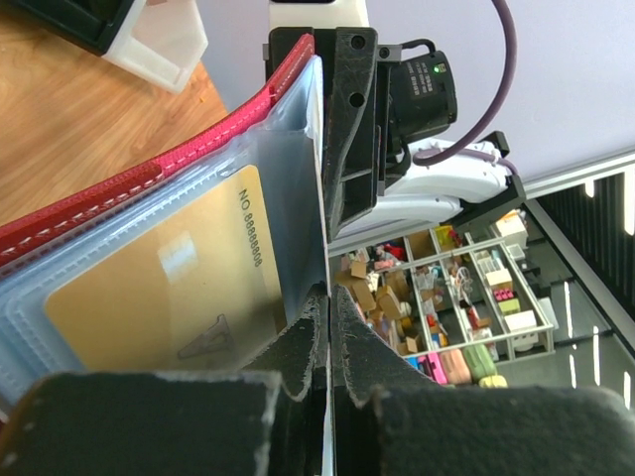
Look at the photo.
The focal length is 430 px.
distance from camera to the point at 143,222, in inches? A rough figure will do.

4 in

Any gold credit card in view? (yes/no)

yes

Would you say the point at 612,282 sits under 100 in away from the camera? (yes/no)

no

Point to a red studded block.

I can't find the red studded block in this picture.

